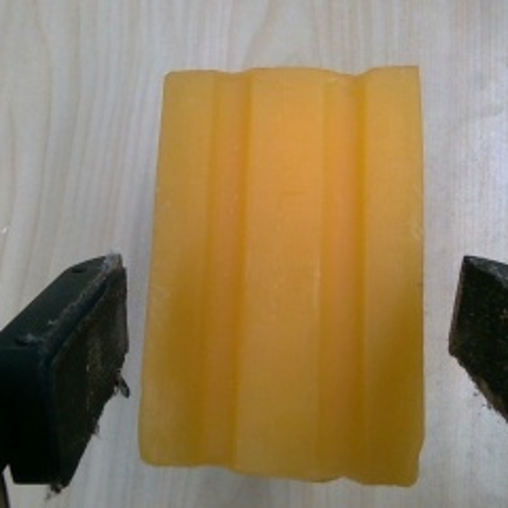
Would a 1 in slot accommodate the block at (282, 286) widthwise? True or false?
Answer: False
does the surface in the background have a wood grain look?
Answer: yes, it has a pale wood grain pattern.
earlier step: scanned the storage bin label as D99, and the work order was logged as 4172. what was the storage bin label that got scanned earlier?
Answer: it was D99
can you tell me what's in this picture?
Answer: a yellow-orange block with two grooves running down it sits on a pale wood-grain surface, with a dark gripper finger on either side.
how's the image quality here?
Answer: it's a bit soft and low-res, but bright enough to see things clearly.
